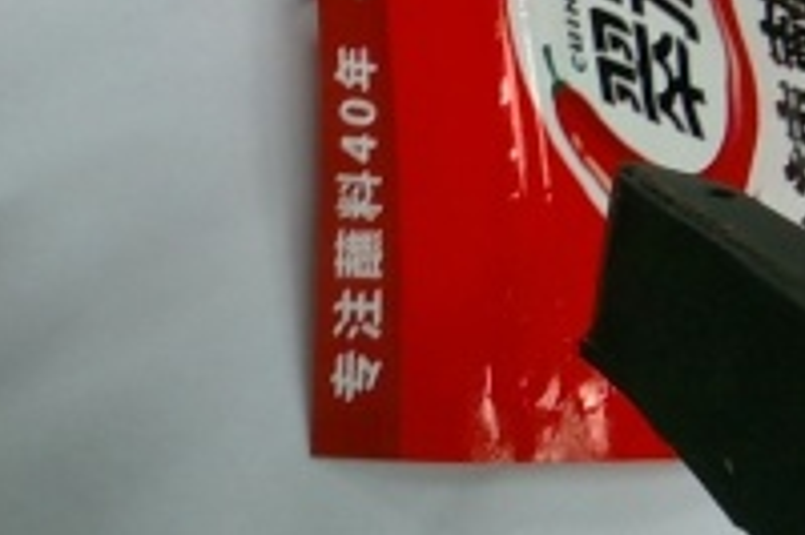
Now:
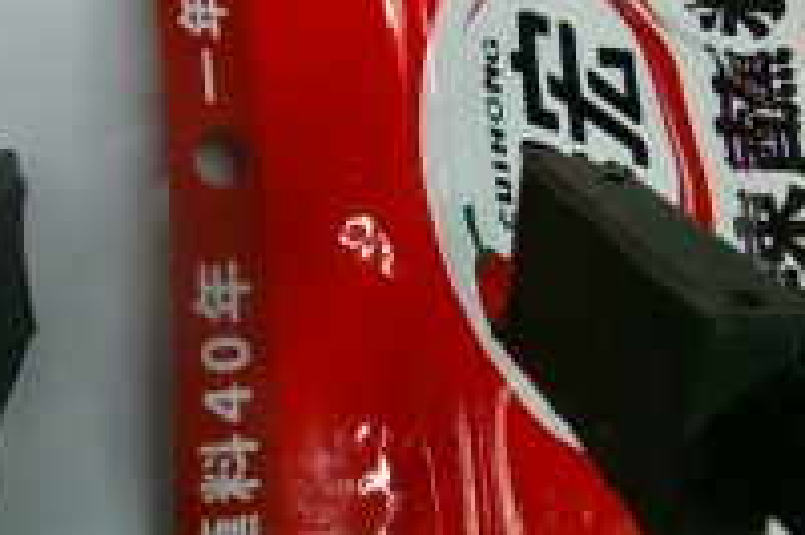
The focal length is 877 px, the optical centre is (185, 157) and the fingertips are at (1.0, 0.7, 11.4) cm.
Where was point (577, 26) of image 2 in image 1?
out of view
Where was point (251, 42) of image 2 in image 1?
out of view
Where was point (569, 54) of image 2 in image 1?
out of view
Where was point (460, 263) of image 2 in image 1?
[540, 86]
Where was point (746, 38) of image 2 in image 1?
out of view
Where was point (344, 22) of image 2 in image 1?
out of view
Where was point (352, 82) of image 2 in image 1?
out of view
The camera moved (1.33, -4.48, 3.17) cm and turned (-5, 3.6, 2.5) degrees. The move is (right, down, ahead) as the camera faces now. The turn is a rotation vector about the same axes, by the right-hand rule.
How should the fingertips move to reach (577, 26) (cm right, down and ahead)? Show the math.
Same point in image 1: out of view, so can't triangulate
Depth ~ 15.3 cm
Right of the camera = (x - centre x) * depth / focal length = (577 - 185) * 15.3 / 877 = 6.8 cm
Down from the camera = (y - centre y) * depth / focal length = (26 - 157) * 15.3 / 877 = -2.3 cm
Offset = (right, down, depth) - fingertips = (6.8, -2.3, 15.3) - (1.0, 0.7, 11.4) = (5.8, -3.0, 3.9) cm
Between the fingers? no
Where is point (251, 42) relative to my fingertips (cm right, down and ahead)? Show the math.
Same point in image 1: out of view, so can't triangulate
Depth ~ 12.7 cm
Right of the camera = (x - centre x) * depth / focal length = (251 - 185) * 12.7 / 877 = 1.0 cm
Down from the camera = (y - centre y) * depth / focal length = (42 - 157) * 12.7 / 877 = -1.7 cm
Offset = (right, down, depth) - fingertips = (1.0, -1.7, 12.7) - (1.0, 0.7, 11.4) = (0.0, -2.4, 1.3) cm
Between the fingers? no
